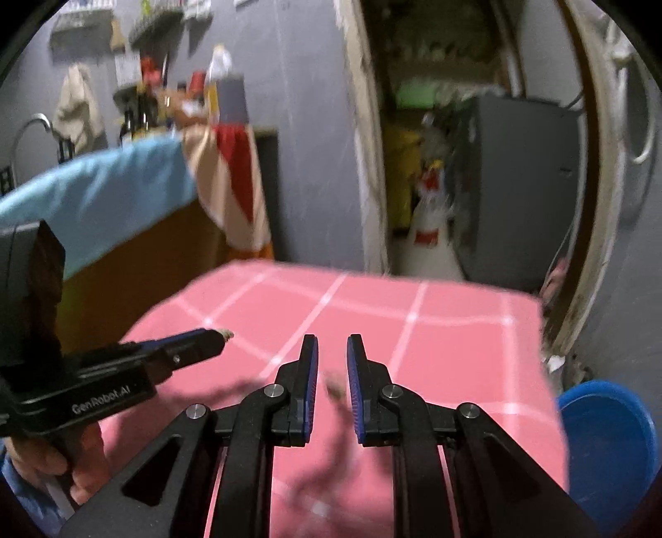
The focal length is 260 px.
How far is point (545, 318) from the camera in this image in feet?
2.572

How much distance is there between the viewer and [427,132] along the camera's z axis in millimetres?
1264

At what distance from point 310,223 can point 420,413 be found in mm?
669

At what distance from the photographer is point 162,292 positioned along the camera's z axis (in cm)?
34.7

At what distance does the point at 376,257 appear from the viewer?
2.309ft

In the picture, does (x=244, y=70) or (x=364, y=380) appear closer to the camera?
(x=364, y=380)

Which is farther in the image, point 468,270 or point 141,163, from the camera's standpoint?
point 468,270

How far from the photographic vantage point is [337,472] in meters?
0.131

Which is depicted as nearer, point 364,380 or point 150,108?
point 364,380

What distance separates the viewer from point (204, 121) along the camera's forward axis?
50.3 centimetres

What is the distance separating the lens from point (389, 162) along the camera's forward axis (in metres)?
1.360

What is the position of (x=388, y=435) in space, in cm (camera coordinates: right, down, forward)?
(1.8, 4.8, 6.4)

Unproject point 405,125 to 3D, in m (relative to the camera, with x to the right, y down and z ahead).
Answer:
(0.509, -0.991, 1.416)

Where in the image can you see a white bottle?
[220, 63]

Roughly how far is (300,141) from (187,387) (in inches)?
23.52

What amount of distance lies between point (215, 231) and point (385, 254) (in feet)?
1.496

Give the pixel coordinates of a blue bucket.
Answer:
[608,451]

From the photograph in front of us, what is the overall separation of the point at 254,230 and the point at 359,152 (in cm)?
31.2

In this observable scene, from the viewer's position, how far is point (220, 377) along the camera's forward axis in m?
0.214
